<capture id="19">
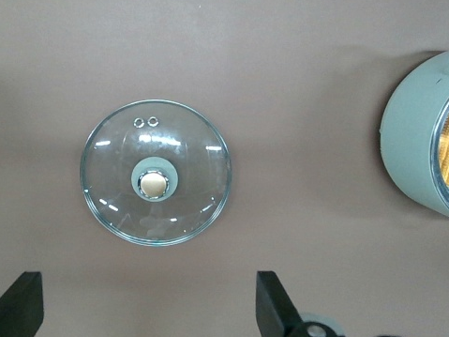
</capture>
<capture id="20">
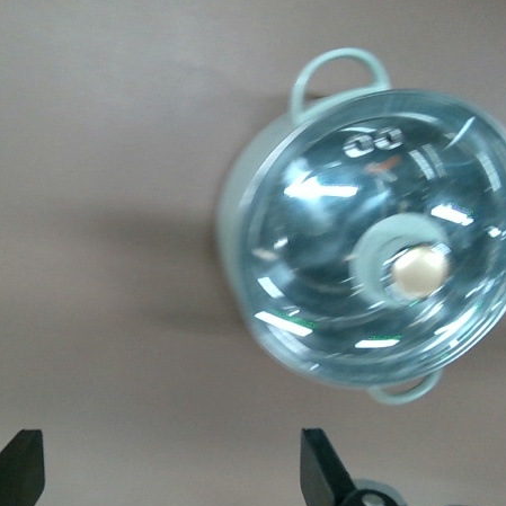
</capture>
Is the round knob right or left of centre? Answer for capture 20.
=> Right
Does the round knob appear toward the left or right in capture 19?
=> Left
